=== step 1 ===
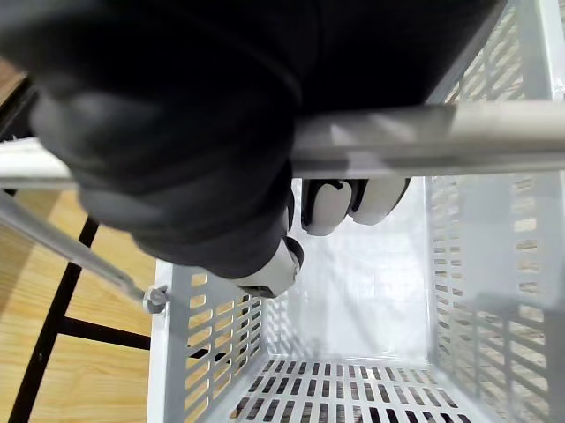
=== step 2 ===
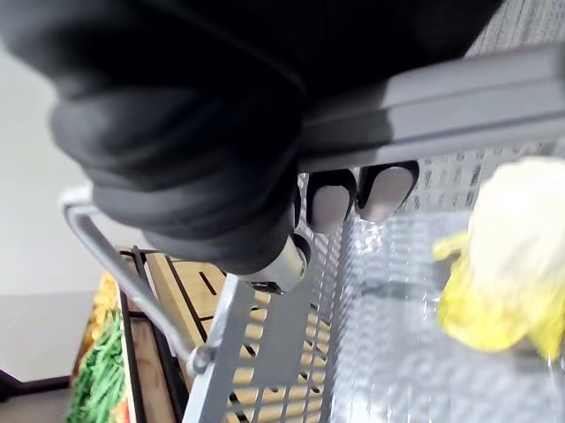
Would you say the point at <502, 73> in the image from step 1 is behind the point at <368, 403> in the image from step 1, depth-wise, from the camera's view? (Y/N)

N

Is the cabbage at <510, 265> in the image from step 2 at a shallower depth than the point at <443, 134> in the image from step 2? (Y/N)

N

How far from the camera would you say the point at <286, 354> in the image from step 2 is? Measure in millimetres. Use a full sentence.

From the lens, the point at <286, 354> in the image from step 2 is about 229 millimeters away.

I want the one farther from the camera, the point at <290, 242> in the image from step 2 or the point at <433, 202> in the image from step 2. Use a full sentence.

Depth comparison of the point at <290, 242> in the image from step 2 and the point at <433, 202> in the image from step 2: the farther is the point at <433, 202> in the image from step 2.

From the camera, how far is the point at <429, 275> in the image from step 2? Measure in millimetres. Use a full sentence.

The z-distance from the camera to the point at <429, 275> in the image from step 2 is 285 millimeters.

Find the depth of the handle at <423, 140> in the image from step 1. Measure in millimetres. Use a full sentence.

The camera is separated from the handle at <423, 140> in the image from step 1 by 57 millimeters.

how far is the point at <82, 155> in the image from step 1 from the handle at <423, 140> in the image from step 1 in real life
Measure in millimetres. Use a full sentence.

The Euclidean distance from the handle at <423, 140> in the image from step 1 to the point at <82, 155> in the image from step 1 measures 66 millimeters.

